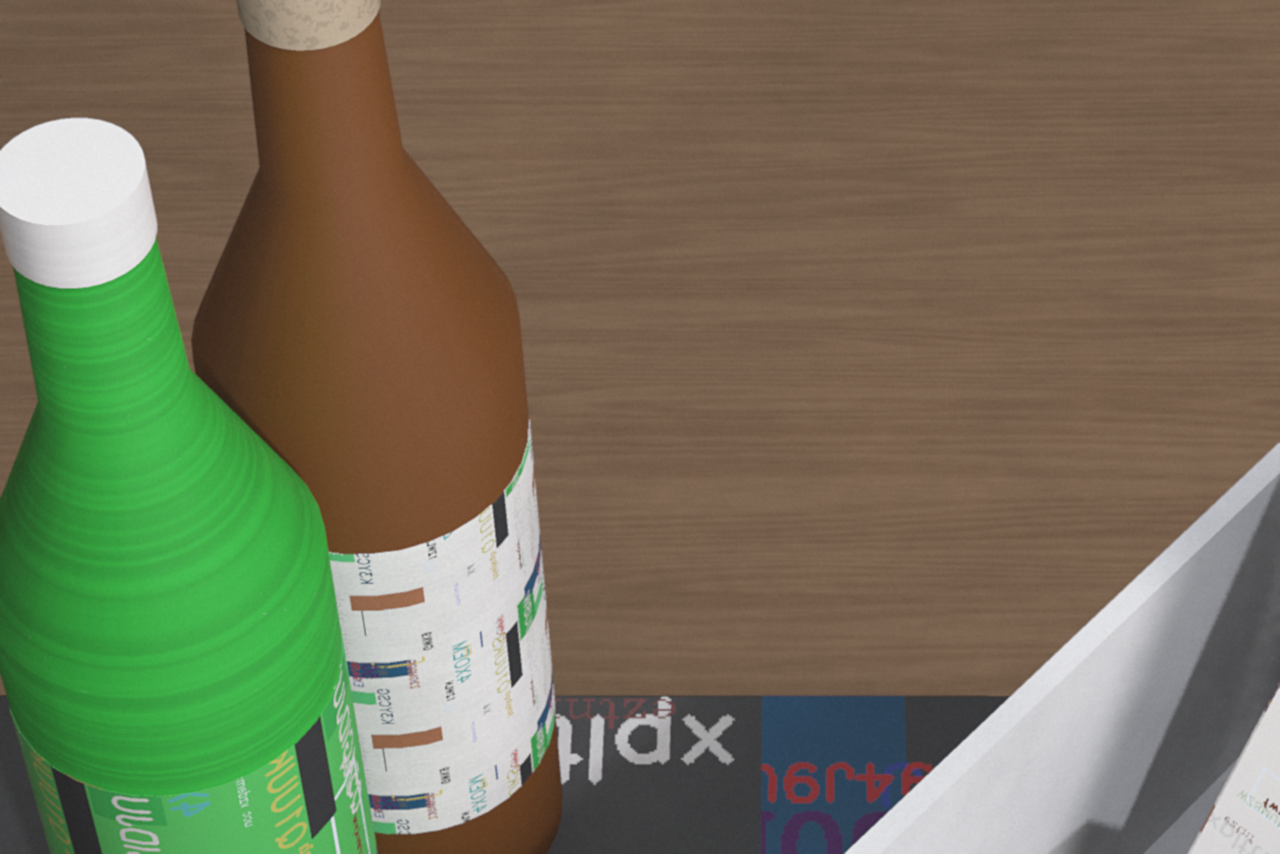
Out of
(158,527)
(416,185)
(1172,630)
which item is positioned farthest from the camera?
(1172,630)

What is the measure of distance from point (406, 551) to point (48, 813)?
0.101m

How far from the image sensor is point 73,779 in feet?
2.451

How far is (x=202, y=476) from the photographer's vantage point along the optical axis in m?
0.705

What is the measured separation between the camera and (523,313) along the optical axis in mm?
1981

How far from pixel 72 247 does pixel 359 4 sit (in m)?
0.089

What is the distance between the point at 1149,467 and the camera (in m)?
1.883

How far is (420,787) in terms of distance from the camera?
855mm

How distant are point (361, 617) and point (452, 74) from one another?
134.8 centimetres

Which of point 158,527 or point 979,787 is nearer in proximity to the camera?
point 158,527

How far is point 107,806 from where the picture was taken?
2.457ft

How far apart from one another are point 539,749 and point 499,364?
0.143 metres

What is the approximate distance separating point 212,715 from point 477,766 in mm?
142

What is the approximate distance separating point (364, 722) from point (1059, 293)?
1.192 metres

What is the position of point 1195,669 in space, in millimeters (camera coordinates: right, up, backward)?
(140, -61, -859)

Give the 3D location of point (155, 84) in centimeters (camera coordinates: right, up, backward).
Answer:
(-30.3, 21.4, -212.9)

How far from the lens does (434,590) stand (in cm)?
80.2

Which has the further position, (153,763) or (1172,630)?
(1172,630)

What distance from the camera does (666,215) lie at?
6.668 feet

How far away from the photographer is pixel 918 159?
205.7cm

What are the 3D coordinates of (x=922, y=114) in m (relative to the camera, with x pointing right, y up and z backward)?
(0.173, 0.191, -2.084)

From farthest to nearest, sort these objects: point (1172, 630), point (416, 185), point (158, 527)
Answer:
point (1172, 630) > point (416, 185) > point (158, 527)
